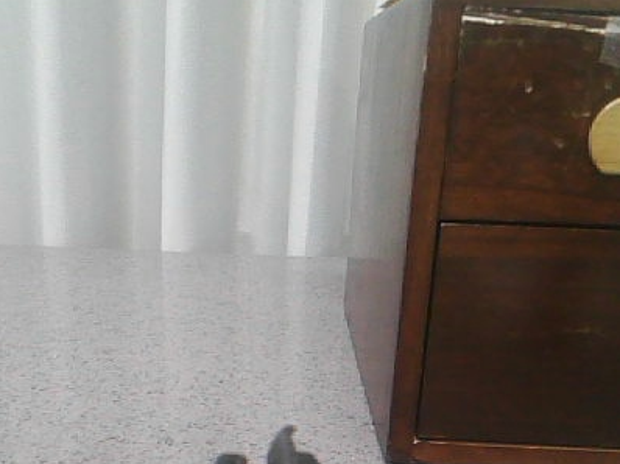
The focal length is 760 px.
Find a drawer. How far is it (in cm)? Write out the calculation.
Position in the image: (595, 338)
Edges: (590, 447), (601, 231)
Apparent span = √((601 - 590)² + (447 - 231)²) = 216 px
True span ≈ 9.9 cm
Distance from the camera = focal length × true span / apparent span = 760 × 9.9 / 216 = 34.8 cm
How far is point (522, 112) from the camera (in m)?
0.31
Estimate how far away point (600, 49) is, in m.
0.30
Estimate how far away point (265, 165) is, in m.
0.76
